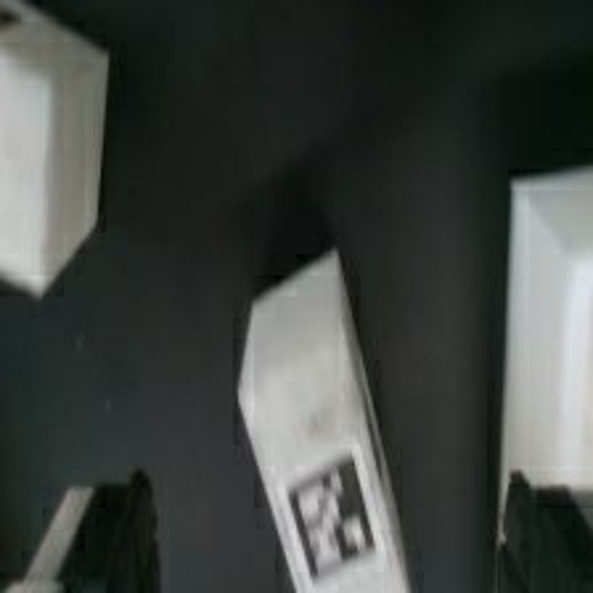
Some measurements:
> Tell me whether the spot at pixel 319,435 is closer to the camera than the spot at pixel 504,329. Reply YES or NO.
YES
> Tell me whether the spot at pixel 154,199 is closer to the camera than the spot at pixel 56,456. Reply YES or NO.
YES
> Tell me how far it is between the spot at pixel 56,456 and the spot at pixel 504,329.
0.159 m
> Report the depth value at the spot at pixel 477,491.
0.151 m
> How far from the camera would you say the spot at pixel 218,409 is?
0.148 m
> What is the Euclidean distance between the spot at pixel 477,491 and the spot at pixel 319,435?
0.073 m
